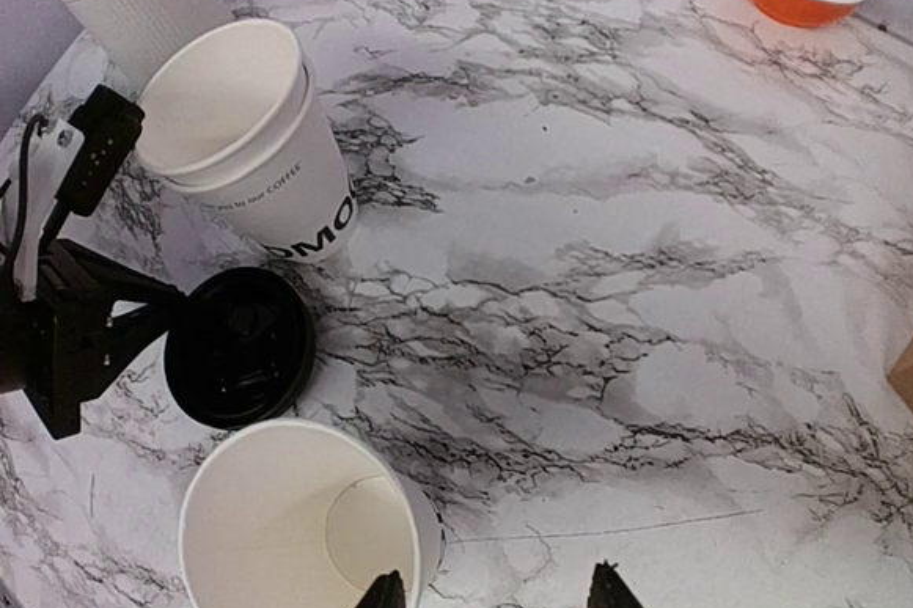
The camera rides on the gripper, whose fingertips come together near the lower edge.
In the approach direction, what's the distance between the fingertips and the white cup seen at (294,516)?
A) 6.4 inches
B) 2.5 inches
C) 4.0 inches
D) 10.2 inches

C

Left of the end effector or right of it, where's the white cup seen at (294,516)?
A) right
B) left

B

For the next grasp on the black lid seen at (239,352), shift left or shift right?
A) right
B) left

B

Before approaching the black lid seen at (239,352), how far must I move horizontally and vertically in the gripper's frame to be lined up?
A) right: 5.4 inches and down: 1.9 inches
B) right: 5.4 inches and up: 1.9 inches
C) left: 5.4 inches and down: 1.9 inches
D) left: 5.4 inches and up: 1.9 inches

C

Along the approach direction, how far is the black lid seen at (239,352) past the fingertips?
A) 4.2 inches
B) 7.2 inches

B

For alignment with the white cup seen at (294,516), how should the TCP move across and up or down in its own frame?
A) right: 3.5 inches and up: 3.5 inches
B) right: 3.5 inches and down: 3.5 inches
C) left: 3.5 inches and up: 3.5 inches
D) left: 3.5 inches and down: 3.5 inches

D

